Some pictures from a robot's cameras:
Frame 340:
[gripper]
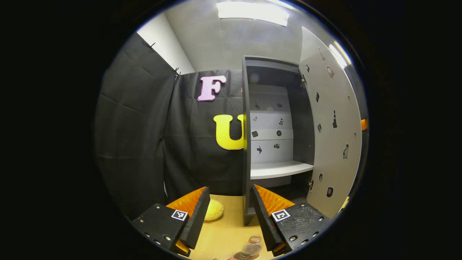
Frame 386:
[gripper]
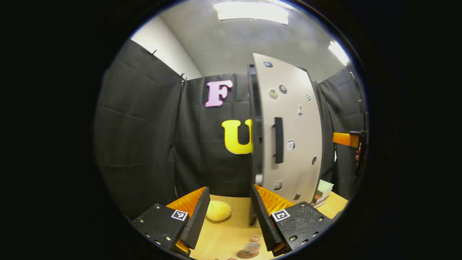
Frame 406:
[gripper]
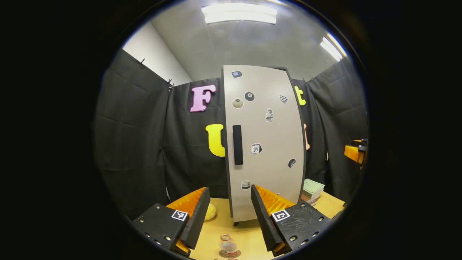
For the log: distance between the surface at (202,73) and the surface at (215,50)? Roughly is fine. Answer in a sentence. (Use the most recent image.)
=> The distance is about 964 mm.
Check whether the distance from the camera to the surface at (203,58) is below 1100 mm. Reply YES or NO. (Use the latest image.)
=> NO
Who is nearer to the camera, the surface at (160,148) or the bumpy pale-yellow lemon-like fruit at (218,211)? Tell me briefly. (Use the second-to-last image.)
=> The bumpy pale-yellow lemon-like fruit at (218,211), it seems.
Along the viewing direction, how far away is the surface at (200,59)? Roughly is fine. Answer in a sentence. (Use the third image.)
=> It's about 2131 mm away.
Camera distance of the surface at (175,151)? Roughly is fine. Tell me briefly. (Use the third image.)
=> 1002 mm or so.
